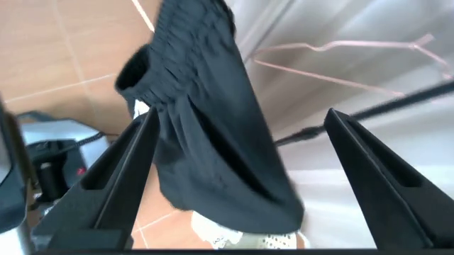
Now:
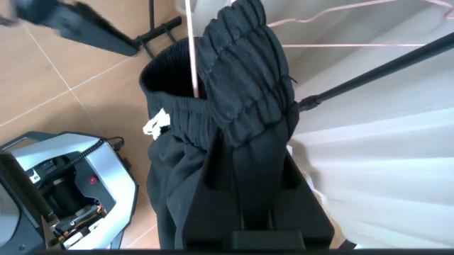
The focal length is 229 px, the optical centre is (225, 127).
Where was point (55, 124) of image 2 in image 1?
[59, 111]
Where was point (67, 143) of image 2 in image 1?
[67, 129]
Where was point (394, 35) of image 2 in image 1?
[394, 85]
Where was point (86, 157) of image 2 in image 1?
[81, 147]
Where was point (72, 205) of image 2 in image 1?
[52, 193]
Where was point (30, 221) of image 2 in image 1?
[18, 180]
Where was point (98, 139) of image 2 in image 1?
[97, 132]
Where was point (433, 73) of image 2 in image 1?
[426, 126]
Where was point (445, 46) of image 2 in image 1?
[434, 90]
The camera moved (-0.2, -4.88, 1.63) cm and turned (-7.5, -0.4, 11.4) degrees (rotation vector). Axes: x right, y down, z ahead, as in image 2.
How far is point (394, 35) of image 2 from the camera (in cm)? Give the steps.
In image 1: (394, 85)
Lens distortion: small
Without the rotation = (394, 85) rotated by (7.5, 0.4, -11.4) degrees = (389, 18)
Shift in y = 18 - 35 = -17 px
Pixels from centre = 18 - 127 = -109 px
Depth = (focal length × move down - pixels from centre × move ahead) / shift = (229 × (-4.88) - (-109) × 1.63) / (-17) = (-1117.52 - (-177.67)) / (-17) = -939.85 / (-17) = 55.3 cm
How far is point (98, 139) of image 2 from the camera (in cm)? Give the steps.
In image 1: (97, 132)
Lens distortion: small
Without the rotation = (97, 132) rotated by (7.5, 0.4, -11.4) degrees = (100, 127)
Shift in y = 127 - 139 = -12 px
Pixels from centre = 127 - 127 = 0 px
Depth = (focal length × move down - pixels from centre × move ahead) / shift = (229 × (-4.88) - 0 × 1.63) / (-12) = (-1117.52 - 0) / (-12) = -1117.52 / (-12) = 93.1 cm
